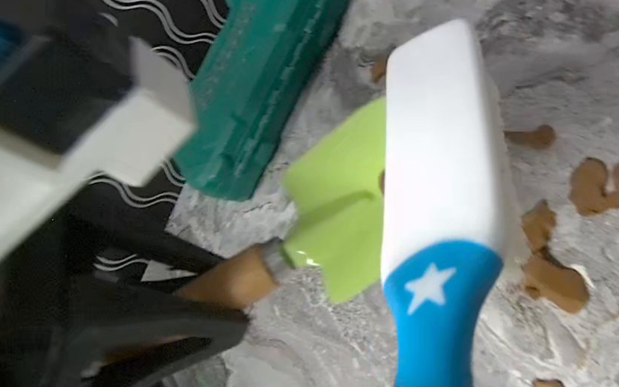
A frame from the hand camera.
what depth is the white star @ (427, 286) at
10.9 centimetres
How much larger is the depth of the spot at pixel (568, 132) than that of the brush handle @ (427, 333)?
16.3 centimetres
Range to the spot at pixel (574, 275)?
23.7 centimetres
Between the white star @ (427, 286) and the spot at pixel (531, 136), what's the distance?
21.0 centimetres
For this image, determine the depth of the spot at pixel (515, 323).
26.1 centimetres
Need the closer of the spot at pixel (237, 45) and the spot at pixel (531, 136) to the camera.
the spot at pixel (531, 136)
Give me the range from the camera to the spot at pixel (526, 86).
29.6 centimetres
Give an estimate of the distance between the brush handle @ (427, 333) and the spot at pixel (568, 132).
21.3 centimetres
